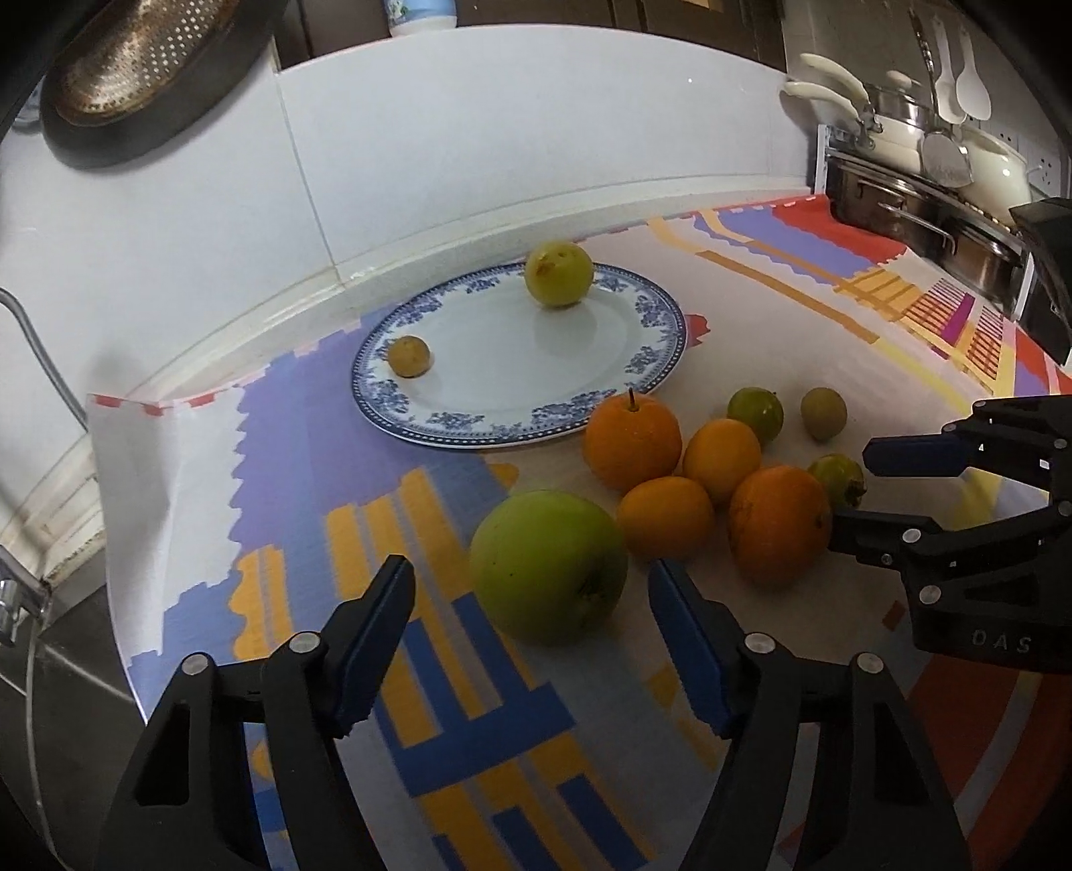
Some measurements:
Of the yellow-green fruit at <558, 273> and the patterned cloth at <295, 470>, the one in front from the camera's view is the patterned cloth.
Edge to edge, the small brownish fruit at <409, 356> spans 26 millimetres.
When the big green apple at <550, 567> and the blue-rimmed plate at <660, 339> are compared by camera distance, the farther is the blue-rimmed plate.
